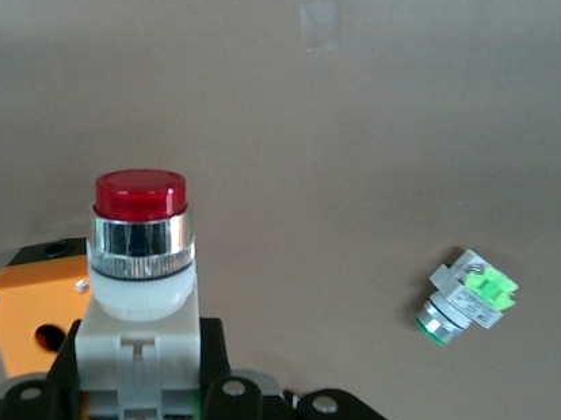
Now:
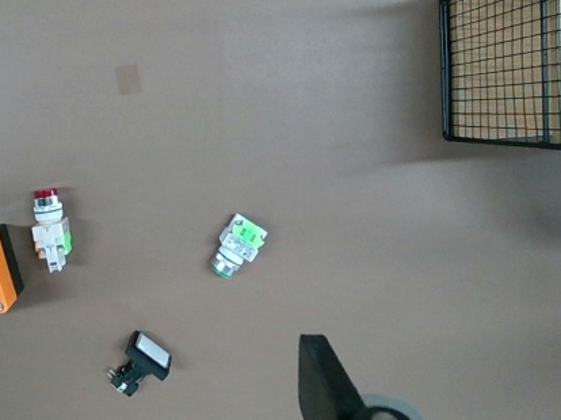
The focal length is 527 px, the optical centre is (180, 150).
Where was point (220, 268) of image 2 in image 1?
[431, 329]
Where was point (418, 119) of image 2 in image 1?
out of view
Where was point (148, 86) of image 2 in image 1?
[353, 37]
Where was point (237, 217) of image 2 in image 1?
[472, 258]
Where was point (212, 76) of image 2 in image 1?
[464, 27]
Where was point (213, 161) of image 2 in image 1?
[441, 166]
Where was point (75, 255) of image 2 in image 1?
[210, 285]
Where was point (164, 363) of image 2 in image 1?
out of view
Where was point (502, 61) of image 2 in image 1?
out of view
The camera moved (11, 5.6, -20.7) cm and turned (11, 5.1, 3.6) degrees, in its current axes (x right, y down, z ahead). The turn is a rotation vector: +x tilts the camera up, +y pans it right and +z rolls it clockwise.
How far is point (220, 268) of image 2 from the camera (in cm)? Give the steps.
Match in image 1: (431, 329)
Lens distortion: small
Corrected for the turn = (431, 329) rotated by (-11, -5.1, -3.6) degrees = (408, 425)
Shift in x = 408 - 220 = 188 px
Pixels from centre = 408 - 180 = 228 px
Depth = (focal length * move right - pixels from centre * move ahead) / shift = (527 * 11 - 228 * (-20.7)) / 188 = (5797 - (-4719.6)) / 188 = 10516.6 / 188 = 55.9 cm
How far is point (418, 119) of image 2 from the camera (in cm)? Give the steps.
Match in image 1: out of view, so can't triangulate
Depth by eye: about 56.7 cm
